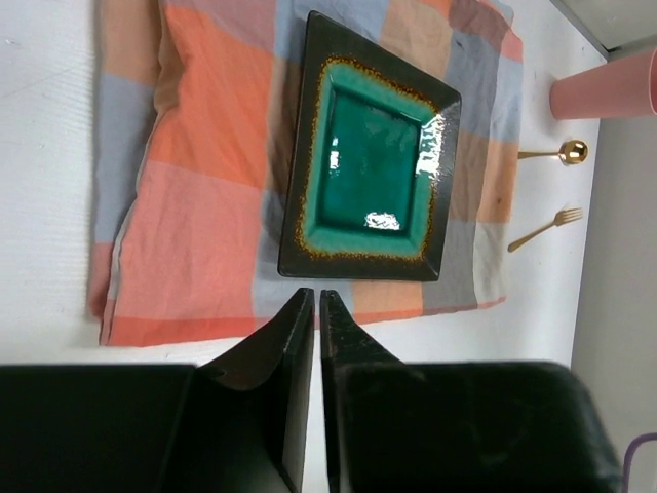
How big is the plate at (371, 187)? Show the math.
Physical size ~ 20.8 cm
Edges: (358, 277), (386, 52)
Apparent size = sqrt((386 - 358)**2 + (277 - 52)**2) = 227 px
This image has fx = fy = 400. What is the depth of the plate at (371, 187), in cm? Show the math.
Depth = focal length * physical size / apparent size = 400 * 20.8 / 227 = 36.7 cm
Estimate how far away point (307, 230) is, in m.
0.33
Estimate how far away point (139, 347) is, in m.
0.28
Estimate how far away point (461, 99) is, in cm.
43.4
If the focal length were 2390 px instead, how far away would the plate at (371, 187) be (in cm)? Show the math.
Depth = focal length * physical size / apparent size = 2390 * 20.8 / 227 = 219.0 cm
